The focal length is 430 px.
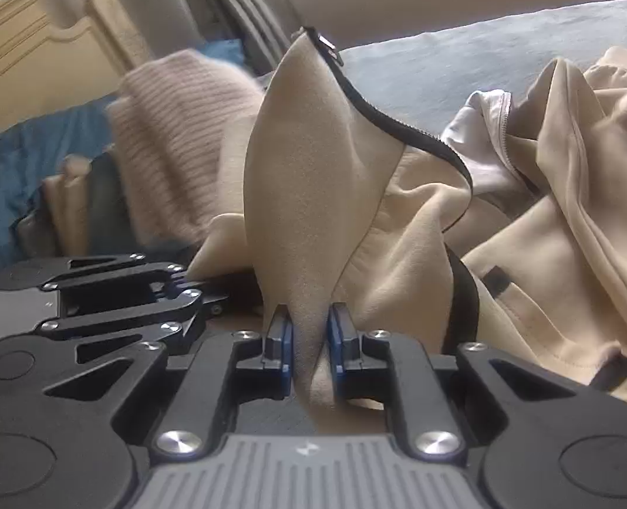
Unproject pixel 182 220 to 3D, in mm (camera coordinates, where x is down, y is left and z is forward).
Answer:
(-42, 167, 545)

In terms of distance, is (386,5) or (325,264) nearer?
(325,264)

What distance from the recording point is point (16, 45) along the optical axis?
3.514 feet

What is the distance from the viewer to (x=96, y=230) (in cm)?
64.3

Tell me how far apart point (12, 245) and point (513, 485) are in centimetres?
92.7

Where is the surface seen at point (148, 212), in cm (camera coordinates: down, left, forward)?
(-5.6, 22.9, 58.4)

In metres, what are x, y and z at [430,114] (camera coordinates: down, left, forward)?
(-0.202, -0.172, 0.607)

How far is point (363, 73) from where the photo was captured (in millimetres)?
836

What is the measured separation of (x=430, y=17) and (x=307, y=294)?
1.64 m

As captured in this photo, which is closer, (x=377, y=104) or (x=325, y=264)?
(x=325, y=264)

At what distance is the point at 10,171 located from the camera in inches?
33.32

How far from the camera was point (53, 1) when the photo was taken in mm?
1160

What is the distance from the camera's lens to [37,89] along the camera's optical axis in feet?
3.75

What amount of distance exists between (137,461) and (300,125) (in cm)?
10.2

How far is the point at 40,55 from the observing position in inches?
44.69

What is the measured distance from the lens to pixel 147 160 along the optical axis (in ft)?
1.84

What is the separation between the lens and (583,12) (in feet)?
1.99

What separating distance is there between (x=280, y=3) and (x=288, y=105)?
67.89 inches

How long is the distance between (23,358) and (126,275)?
7.4cm

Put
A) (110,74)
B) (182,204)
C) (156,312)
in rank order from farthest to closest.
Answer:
(110,74)
(182,204)
(156,312)

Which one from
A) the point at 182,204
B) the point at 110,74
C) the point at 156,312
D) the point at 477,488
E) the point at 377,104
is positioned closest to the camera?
the point at 477,488
